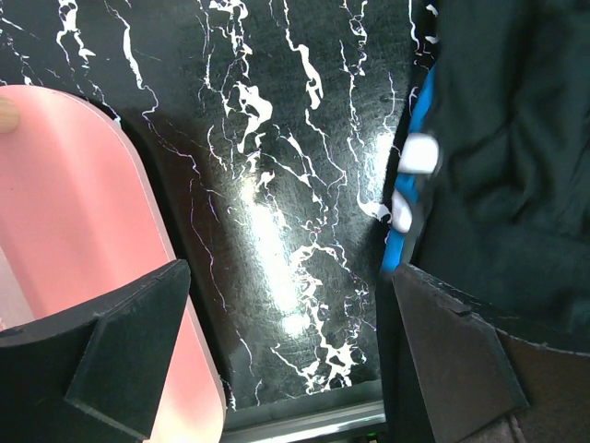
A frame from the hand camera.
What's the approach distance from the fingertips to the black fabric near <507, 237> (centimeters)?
~11.8 cm
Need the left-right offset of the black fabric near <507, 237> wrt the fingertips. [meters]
right: 0.191 m
